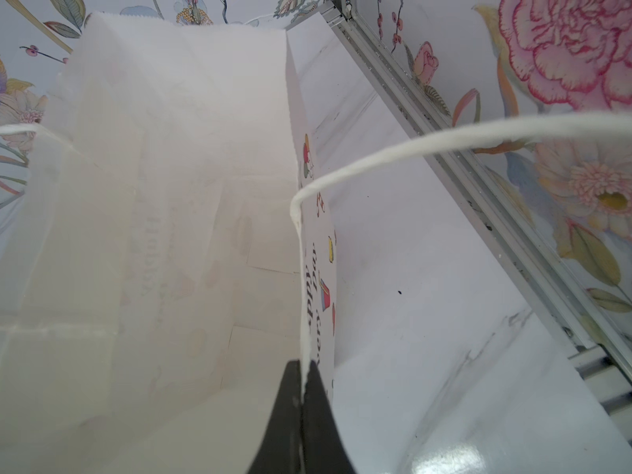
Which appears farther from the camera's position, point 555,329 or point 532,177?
point 532,177

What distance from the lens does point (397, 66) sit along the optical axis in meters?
0.474

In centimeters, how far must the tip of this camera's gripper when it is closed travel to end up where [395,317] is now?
25.1

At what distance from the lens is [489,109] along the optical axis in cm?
34.3

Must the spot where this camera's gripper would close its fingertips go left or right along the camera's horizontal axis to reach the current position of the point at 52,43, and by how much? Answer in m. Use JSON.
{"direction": "left", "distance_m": 0.436}

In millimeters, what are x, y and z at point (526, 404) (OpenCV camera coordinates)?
(206, 153, 280)

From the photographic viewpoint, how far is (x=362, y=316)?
1.087 feet

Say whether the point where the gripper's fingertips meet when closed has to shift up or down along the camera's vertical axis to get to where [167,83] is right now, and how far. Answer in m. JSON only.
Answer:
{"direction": "up", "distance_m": 0.133}

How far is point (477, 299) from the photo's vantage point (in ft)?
1.025

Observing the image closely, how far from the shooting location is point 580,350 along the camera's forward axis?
0.991ft

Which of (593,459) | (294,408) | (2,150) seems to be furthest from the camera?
(2,150)

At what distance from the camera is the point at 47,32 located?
39.1cm

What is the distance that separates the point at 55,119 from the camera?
12.9 centimetres

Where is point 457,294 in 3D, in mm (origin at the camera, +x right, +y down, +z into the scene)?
(161, 61, 318)

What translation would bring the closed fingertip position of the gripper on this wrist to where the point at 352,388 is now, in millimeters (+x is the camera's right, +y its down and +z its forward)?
(47, 114, 216)

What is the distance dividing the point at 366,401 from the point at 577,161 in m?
0.314

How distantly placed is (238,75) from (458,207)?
0.305 m

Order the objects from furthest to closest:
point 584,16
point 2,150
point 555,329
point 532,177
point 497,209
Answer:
1. point 2,150
2. point 497,209
3. point 532,177
4. point 555,329
5. point 584,16

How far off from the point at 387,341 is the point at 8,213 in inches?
30.94

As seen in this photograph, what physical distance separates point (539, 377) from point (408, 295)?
0.452 feet

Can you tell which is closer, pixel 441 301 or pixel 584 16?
pixel 584 16

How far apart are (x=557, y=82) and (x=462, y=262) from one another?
0.598 ft

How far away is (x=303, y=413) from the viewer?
0.072m

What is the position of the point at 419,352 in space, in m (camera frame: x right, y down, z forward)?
(0.115, 0.120, 0.309)

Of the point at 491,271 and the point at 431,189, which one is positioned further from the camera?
the point at 431,189

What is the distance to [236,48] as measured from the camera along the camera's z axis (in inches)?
5.12

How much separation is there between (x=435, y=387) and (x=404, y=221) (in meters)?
0.179
